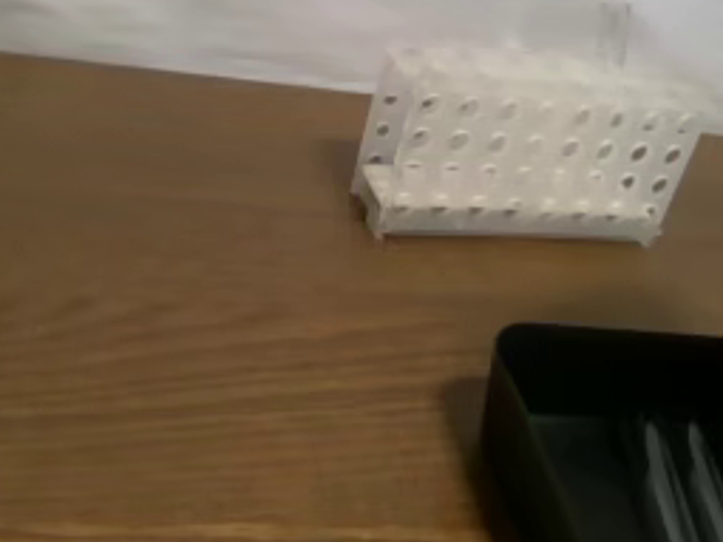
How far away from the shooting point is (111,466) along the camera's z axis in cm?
33.3

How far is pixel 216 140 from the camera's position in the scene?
555 mm

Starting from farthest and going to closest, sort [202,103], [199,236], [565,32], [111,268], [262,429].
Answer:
1. [565,32]
2. [202,103]
3. [199,236]
4. [111,268]
5. [262,429]

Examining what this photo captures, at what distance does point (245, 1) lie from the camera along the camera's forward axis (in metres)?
0.598

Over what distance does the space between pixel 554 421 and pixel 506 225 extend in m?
0.150

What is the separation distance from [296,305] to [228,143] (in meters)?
0.158

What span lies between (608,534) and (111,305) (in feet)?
0.737

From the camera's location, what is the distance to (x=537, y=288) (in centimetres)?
49.9

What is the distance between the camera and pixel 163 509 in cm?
32.4

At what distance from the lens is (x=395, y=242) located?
0.503 meters

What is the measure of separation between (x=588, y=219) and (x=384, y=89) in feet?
0.469

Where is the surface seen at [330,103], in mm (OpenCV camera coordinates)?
(-22, -117, 637)

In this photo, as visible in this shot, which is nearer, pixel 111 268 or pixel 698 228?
pixel 111 268

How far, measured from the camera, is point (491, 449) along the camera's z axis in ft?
1.235

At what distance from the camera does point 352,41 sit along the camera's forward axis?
2.064 ft

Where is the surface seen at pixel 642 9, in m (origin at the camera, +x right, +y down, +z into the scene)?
(0.201, -0.188, 0.663)

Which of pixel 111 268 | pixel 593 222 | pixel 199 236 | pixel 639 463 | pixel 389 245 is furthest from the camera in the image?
pixel 593 222

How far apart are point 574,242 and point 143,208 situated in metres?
0.249

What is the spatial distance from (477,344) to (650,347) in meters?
0.083

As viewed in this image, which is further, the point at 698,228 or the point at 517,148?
the point at 698,228

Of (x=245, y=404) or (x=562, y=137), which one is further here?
(x=562, y=137)

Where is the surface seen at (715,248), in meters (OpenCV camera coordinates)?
(0.216, -0.015, 0.581)

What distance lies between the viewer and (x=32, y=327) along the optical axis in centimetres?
38.2
